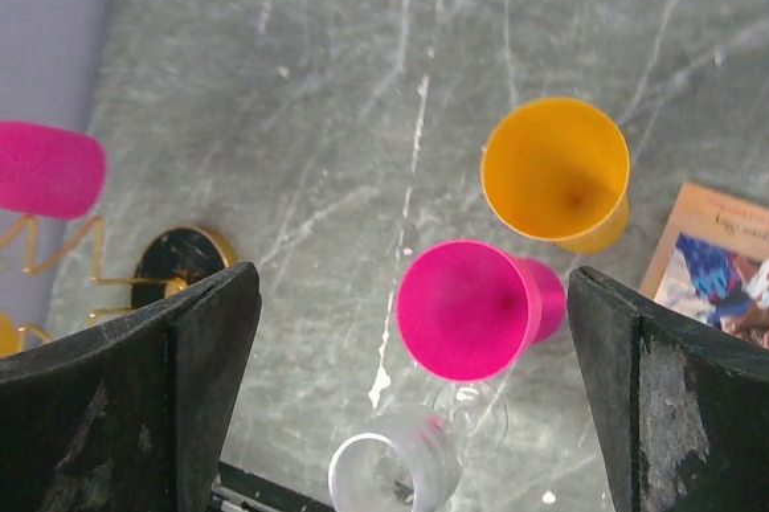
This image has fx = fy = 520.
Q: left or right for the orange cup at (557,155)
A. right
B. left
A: A.
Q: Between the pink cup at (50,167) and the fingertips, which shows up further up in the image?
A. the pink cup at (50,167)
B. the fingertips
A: A.
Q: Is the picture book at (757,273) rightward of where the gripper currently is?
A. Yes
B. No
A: A.
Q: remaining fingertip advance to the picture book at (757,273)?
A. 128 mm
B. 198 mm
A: A.
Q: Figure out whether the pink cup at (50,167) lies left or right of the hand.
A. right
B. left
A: B.
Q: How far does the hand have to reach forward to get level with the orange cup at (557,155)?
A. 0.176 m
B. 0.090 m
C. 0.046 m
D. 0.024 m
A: A.
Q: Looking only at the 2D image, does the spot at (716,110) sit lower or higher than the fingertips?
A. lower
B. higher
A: B.
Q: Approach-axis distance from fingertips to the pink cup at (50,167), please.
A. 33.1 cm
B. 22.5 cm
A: B.
